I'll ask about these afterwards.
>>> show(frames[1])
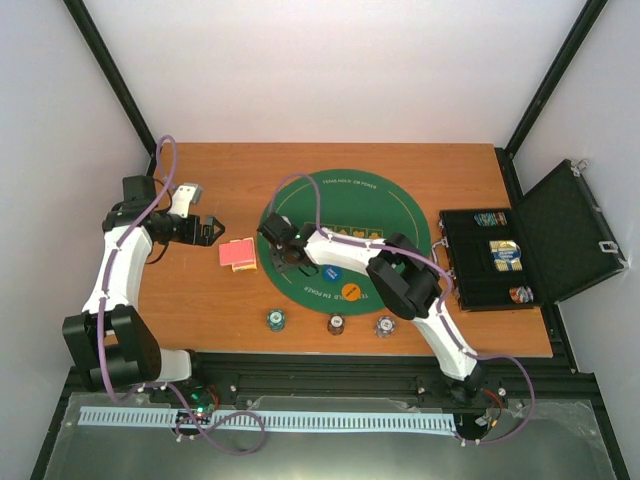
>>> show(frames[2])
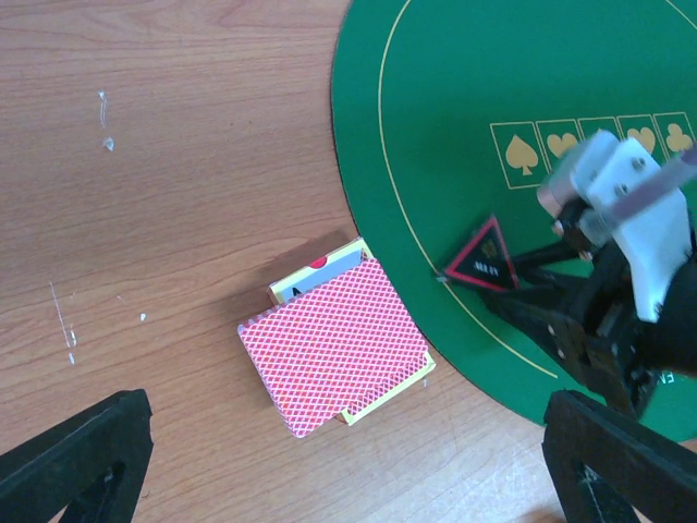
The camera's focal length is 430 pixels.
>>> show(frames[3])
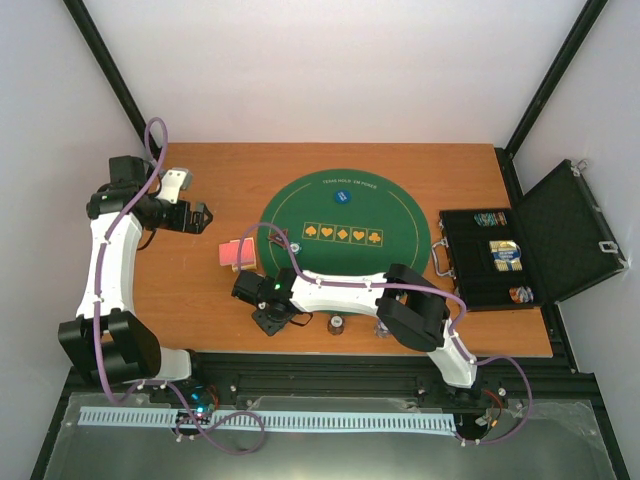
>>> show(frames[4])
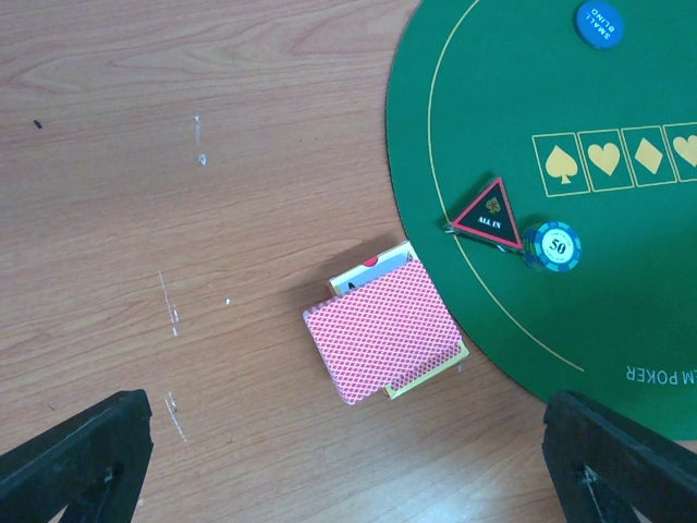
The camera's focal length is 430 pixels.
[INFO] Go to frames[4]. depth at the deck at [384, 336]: 28.1 cm
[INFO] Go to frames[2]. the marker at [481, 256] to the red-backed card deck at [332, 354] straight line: 13.3 cm
